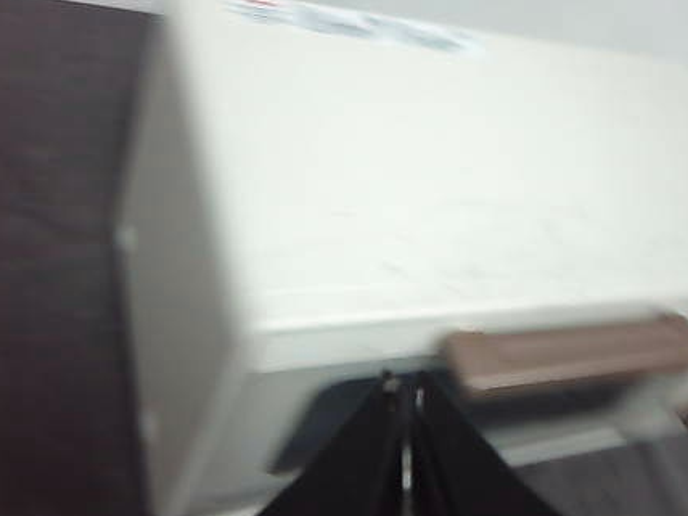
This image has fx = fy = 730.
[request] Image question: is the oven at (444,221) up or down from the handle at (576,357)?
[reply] up
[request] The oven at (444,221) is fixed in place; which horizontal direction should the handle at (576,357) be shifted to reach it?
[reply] left
